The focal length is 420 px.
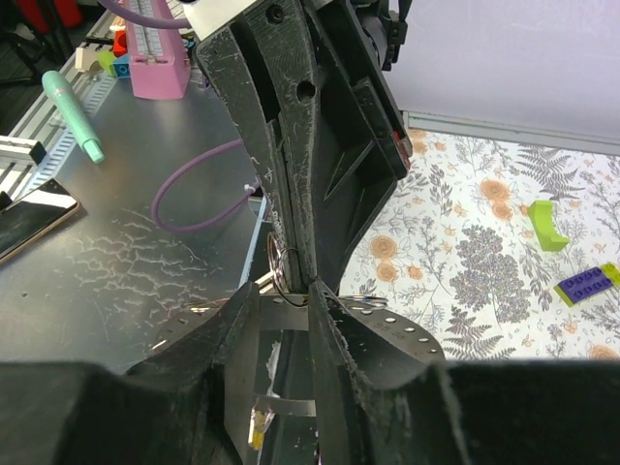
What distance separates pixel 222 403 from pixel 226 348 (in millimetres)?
16

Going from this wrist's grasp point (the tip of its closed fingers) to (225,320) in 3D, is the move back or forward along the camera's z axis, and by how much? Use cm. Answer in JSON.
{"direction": "back", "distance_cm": 4.8}

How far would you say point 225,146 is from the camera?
0.70 meters

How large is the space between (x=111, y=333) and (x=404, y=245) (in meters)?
0.41

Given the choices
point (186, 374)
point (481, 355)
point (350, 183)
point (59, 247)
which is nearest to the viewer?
point (186, 374)

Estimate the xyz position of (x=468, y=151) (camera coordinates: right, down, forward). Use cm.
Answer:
(26.9, -13.8, 73.2)

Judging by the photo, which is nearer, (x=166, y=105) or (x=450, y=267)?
(x=450, y=267)

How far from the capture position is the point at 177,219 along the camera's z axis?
2.011 ft

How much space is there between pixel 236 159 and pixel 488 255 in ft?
1.36

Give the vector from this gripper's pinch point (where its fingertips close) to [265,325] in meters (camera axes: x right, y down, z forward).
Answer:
(-0.008, 0.017, 0.015)

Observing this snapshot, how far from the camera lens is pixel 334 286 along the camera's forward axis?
0.16 meters

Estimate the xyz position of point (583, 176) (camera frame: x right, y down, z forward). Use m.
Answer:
(0.450, -0.092, 0.714)

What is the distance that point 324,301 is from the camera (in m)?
0.12

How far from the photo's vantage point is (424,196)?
66.9 centimetres

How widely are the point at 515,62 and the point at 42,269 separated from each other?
2.696 feet

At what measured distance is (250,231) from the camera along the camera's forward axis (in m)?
0.61

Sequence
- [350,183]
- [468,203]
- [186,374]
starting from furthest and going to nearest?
[468,203]
[350,183]
[186,374]

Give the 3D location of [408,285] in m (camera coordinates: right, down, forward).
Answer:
(0.132, 0.072, 0.576)

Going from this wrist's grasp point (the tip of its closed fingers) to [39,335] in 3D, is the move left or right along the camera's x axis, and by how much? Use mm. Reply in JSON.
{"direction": "left", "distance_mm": 329}

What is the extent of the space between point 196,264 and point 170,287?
4.6 centimetres

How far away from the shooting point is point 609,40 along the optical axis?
692 mm

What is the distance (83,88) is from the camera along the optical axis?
0.77 meters

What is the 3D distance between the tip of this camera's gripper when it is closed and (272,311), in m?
0.02

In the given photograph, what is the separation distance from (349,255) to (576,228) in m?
0.61

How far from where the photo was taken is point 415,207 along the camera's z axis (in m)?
0.65

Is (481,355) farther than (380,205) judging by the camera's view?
Yes
